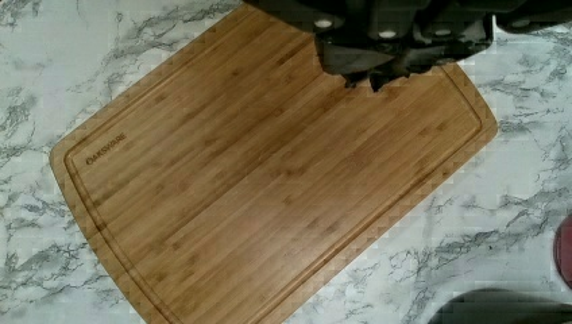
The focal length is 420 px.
<question>Need depth of the spot at pixel (49, 39) from the camera.</question>
<answer>Estimated at 49.1 centimeters.</answer>
<question>How much distance lies between the spot at pixel (398, 105) and the bamboo cutting board located at (270, 182), point to point?</question>
<answer>Roughly 16.1 centimeters.</answer>
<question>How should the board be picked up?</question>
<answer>Grip it firmly by an edge.</answer>
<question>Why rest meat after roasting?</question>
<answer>To keep its juices in.</answer>
<question>How far away from the viewer does the spot at pixel (153, 224) sit?</question>
<answer>43.2 centimeters.</answer>
<question>What's the camera's distance to the bamboo cutting board located at (270, 182)?</question>
<answer>Around 43.5 centimeters.</answer>
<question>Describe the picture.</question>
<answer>A wooden cutting board with a groove around its border lies on a marble-patterned surface, with a dark gripper at the top and parts of other objects at the lower right.</answer>
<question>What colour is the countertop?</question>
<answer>The countertop is white with grey marbled veins.</answer>
